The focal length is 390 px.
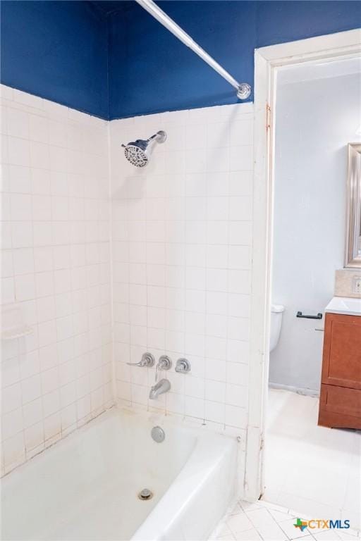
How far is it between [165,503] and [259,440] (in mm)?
612

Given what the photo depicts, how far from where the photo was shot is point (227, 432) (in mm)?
1909

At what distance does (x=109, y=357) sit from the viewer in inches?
85.7

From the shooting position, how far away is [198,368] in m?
1.95

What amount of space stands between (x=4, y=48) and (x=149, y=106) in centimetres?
69

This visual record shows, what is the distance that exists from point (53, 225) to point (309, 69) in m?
2.14

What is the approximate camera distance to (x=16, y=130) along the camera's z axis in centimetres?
155

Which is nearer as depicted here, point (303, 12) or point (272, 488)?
point (303, 12)

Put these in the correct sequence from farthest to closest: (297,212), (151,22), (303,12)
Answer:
(297,212)
(151,22)
(303,12)

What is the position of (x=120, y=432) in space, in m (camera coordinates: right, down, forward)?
(-0.32, 0.86, 2.06)

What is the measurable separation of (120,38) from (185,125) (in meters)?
0.60

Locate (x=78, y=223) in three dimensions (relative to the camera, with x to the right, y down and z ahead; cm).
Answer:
(-50, -23, 189)

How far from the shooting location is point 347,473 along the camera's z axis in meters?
2.16

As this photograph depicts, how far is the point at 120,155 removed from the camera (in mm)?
2047

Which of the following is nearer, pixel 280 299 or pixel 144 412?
pixel 144 412

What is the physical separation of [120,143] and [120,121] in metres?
0.11

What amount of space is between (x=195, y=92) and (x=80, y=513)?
2.01 meters

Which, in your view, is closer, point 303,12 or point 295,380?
point 303,12

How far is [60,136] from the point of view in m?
1.76

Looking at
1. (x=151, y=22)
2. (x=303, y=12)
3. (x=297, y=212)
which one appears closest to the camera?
(x=303, y=12)

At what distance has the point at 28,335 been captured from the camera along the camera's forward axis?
1651mm

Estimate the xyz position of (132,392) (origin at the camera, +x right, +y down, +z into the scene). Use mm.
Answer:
(-271, 681, 2170)

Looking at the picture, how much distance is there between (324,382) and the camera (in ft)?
8.52
